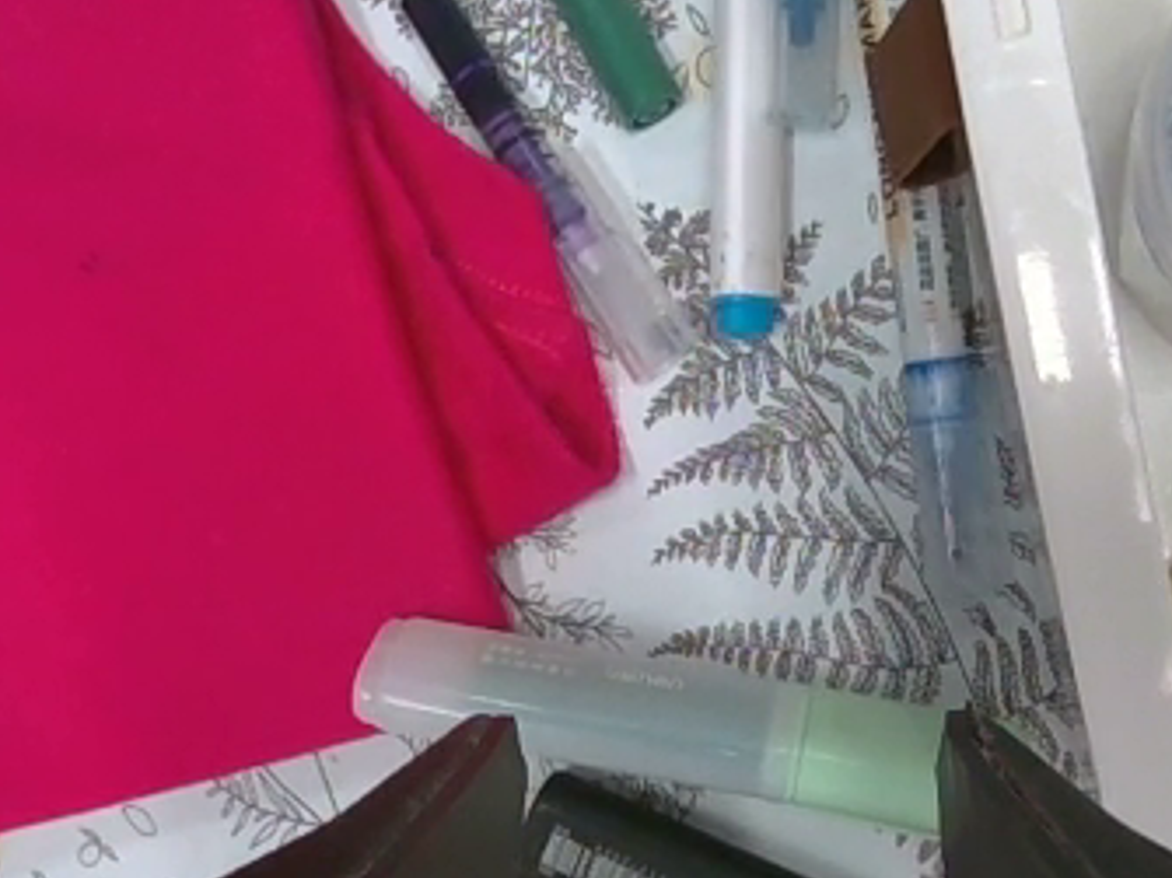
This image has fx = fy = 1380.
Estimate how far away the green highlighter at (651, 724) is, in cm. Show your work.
True span ≈ 2.1 cm
Opposite edges: (642, 776), (664, 659)
Span in pixels = √((664 - 642)² + (776 - 659)²) = 119 px
Depth = focal length × true span / span in pixels = 1380 × 2.1 / 119 = 24.4 cm
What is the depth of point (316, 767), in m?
0.274
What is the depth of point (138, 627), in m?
0.262
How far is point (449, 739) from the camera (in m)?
0.136
